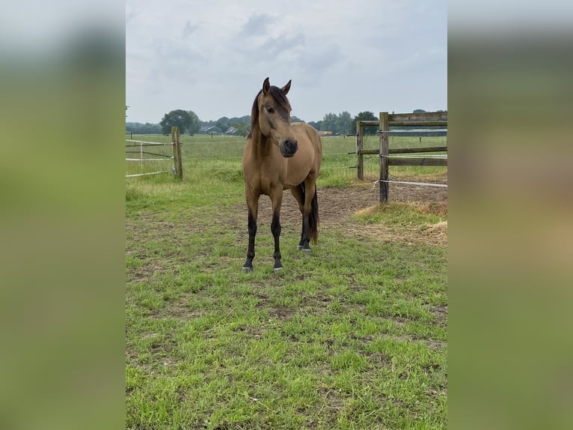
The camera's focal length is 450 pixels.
the buckskin pony at column 280, row 168 distance from lens: 439 centimetres
